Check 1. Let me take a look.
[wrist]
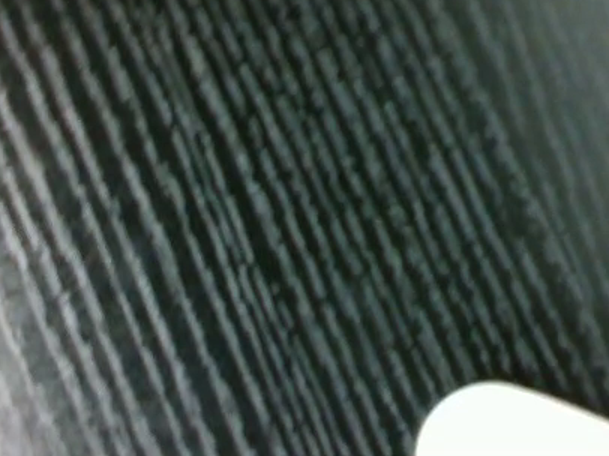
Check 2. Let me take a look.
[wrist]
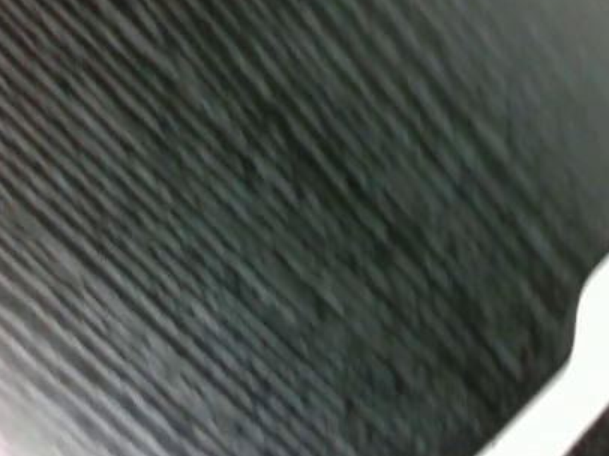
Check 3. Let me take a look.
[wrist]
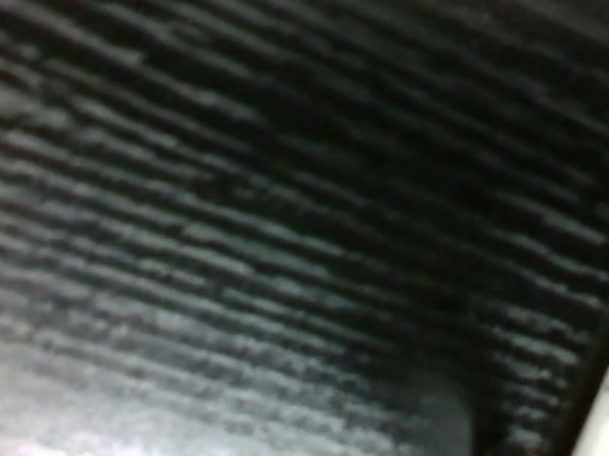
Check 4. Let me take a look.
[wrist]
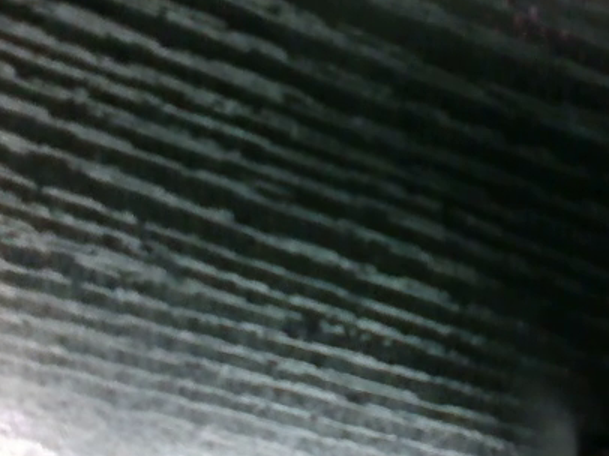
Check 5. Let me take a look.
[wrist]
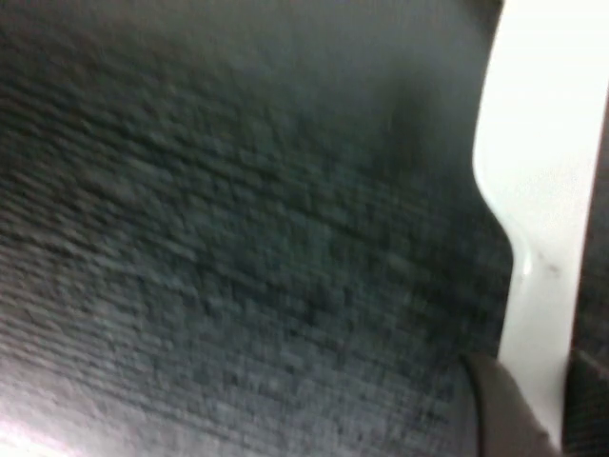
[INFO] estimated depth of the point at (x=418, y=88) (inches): 7.8
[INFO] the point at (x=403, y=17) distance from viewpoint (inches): 7.8
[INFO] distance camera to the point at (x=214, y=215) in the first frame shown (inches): 5.8
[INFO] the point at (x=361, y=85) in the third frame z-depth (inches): 4.2
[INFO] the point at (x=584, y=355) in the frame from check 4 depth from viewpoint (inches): 4.4
